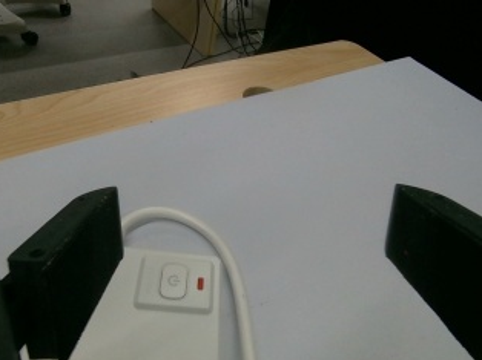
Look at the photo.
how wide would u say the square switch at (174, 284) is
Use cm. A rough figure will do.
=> Around 4 centimetres, I'd say.
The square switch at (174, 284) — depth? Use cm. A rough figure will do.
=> Around 17 centimetres.
